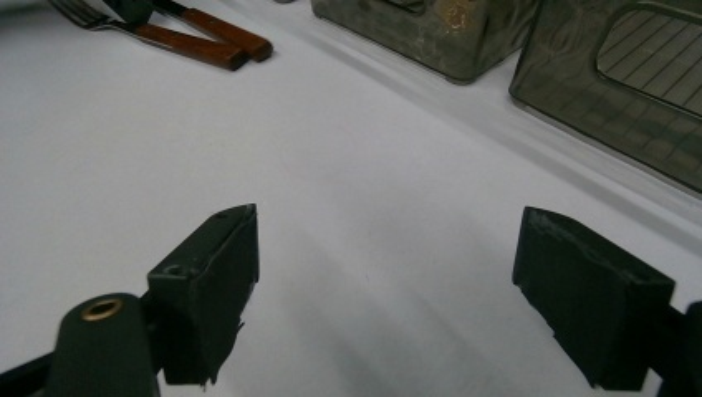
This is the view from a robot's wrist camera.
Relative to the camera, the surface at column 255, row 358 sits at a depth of 12.3 cm.
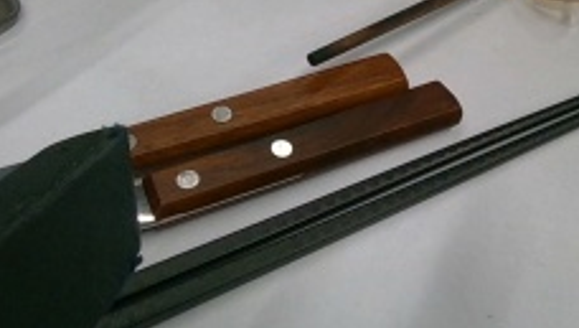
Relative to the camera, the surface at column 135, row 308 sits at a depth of 13.7 cm.
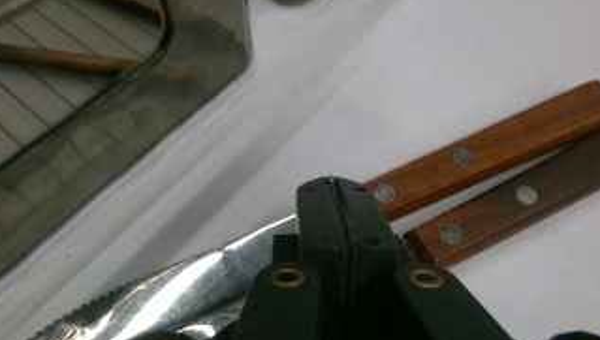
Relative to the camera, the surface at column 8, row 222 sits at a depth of 10.3 cm.
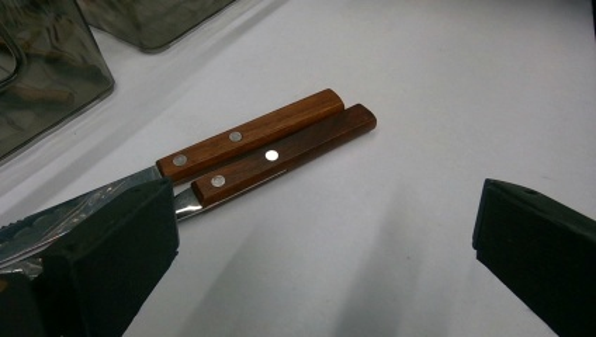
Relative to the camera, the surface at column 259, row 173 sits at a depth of 13.5 cm.
